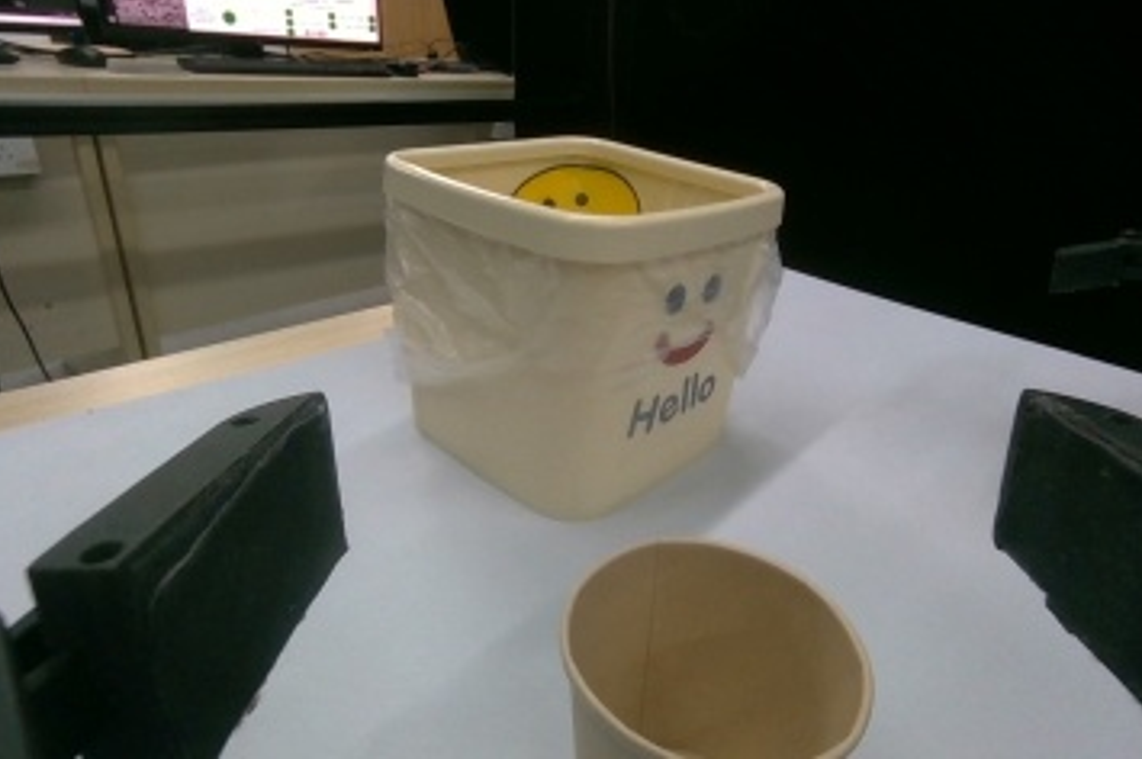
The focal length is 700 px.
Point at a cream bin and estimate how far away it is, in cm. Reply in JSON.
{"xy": [583, 329], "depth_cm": 27.9}
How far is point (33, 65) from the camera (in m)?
1.195
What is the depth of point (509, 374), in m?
0.309
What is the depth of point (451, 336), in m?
0.321
